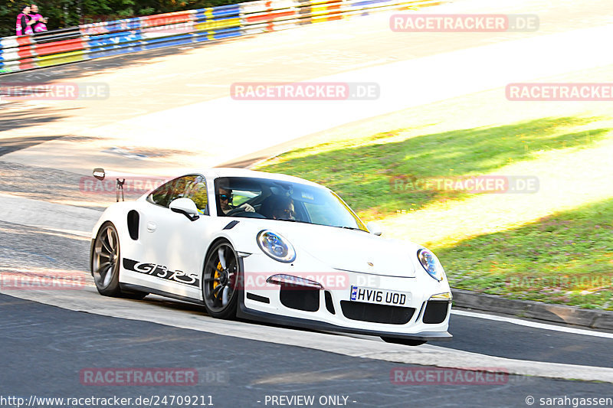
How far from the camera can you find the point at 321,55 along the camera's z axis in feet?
191

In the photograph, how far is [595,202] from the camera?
27.5 metres

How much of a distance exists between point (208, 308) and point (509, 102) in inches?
1174

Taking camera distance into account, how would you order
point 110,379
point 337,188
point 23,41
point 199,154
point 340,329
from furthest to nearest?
point 23,41 → point 199,154 → point 337,188 → point 340,329 → point 110,379

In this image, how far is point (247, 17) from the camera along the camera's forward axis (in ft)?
221

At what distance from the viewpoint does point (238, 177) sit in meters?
15.9

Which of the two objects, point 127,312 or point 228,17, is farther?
point 228,17

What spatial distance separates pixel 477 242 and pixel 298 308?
1238 centimetres

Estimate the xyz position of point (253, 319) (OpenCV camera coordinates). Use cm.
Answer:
(-41, 89, 1325)

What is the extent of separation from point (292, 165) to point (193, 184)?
2018cm

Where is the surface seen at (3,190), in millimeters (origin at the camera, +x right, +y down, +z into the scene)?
(-5499, -236, 31187)

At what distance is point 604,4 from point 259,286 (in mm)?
57398

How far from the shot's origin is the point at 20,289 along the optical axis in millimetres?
15711

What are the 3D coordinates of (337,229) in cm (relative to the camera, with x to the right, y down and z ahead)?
(27, 22, 1502)

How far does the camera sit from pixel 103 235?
17.4m

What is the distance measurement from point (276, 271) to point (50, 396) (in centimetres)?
450

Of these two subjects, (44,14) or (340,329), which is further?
(44,14)

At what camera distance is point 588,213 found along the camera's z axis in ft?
87.0

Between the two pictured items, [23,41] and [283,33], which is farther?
[283,33]

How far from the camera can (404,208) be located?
29.7 meters

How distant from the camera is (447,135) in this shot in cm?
3834

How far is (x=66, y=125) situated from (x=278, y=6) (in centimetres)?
2528

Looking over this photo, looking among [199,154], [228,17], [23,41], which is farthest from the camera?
[228,17]
